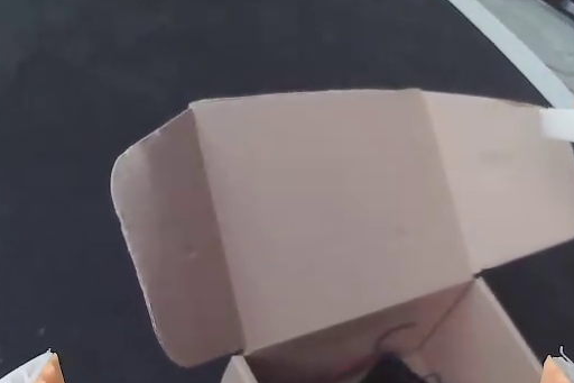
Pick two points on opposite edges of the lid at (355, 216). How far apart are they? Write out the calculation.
True size ≈ 12.7 cm
Edges: (316, 93), (385, 308)
Size in pixels = √((385 - 316)² + (308 - 93)²) = 226 px
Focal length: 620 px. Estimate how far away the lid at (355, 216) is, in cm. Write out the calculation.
Depth = focal length · true size / size in pixels = 620 · 12.7 / 226 = 34.8 cm
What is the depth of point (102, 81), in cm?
54.2
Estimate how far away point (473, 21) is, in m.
0.932
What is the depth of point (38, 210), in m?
0.426
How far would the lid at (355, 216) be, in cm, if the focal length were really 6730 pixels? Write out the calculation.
Depth = focal length · true size / size in pixels = 6730 · 12.7 / 226 = 378.2 cm
